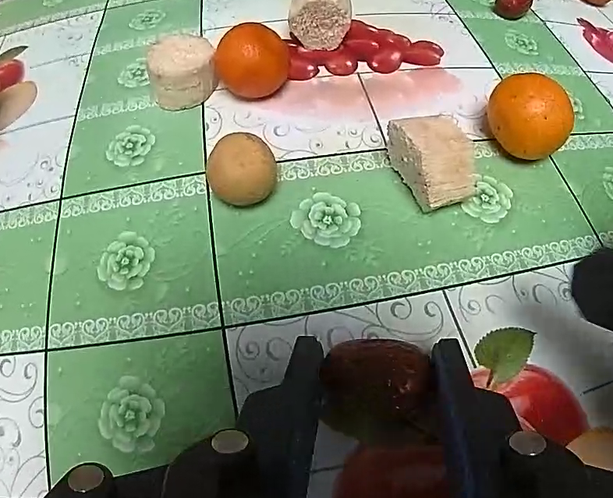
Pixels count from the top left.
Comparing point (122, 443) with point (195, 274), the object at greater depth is point (195, 274).
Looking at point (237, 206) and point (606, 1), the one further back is point (606, 1).
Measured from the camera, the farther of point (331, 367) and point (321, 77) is point (321, 77).
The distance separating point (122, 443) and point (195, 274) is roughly 0.06 metres.
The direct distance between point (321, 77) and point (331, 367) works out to 0.13 metres.
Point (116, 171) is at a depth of 0.17 metres.
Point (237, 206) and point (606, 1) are 0.29 metres apart.
